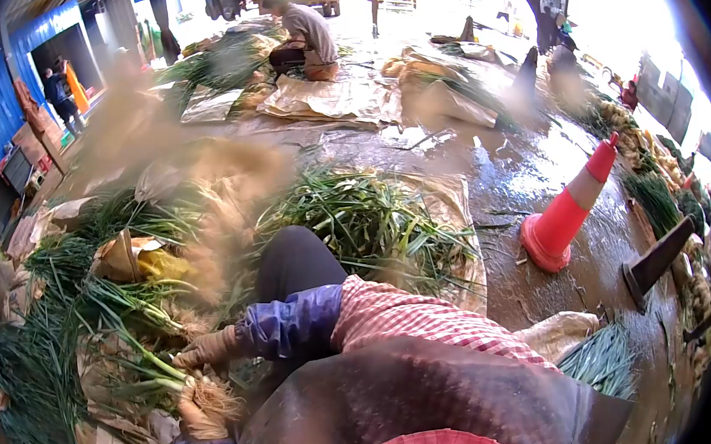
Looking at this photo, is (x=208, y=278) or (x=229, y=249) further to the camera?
(x=229, y=249)

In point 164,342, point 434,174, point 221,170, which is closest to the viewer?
point 164,342

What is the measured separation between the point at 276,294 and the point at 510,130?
6.007 feet

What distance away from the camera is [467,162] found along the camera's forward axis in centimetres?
133.6

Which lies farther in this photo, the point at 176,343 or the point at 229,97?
the point at 229,97

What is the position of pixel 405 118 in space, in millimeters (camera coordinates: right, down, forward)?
(335, -670, 1602)

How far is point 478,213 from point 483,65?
270.6 centimetres

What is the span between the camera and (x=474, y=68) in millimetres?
2487

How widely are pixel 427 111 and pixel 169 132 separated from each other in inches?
69.69

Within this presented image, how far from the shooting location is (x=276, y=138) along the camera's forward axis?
4.716 feet

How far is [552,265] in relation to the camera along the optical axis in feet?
3.042

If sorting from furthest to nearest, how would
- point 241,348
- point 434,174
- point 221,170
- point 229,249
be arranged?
1. point 434,174
2. point 221,170
3. point 229,249
4. point 241,348

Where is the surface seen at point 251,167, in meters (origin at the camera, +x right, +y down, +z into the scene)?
(-0.472, -0.255, 1.133)

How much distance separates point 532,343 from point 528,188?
0.866 metres

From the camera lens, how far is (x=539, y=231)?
95.4 cm

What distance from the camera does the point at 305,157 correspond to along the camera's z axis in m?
1.331

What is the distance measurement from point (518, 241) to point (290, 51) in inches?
84.94

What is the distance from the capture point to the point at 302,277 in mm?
505

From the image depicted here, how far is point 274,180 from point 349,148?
0.467 m

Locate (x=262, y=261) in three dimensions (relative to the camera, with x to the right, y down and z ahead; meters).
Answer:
(-0.197, 0.084, 0.533)

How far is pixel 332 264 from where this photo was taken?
0.570 meters

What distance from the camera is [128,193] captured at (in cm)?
79.7

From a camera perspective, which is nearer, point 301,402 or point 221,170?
point 301,402
